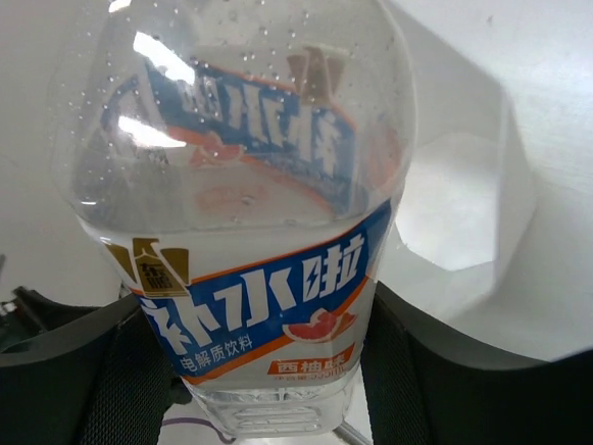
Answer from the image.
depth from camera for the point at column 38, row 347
2.9 inches

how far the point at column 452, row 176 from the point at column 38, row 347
17.9 inches

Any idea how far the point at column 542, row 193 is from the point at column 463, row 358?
16.0 inches

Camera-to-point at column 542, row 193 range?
15.9 inches

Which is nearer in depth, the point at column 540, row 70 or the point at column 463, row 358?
the point at column 463, row 358

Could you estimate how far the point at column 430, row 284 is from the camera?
18.8 inches

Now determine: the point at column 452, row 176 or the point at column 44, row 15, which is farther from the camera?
the point at column 44, row 15

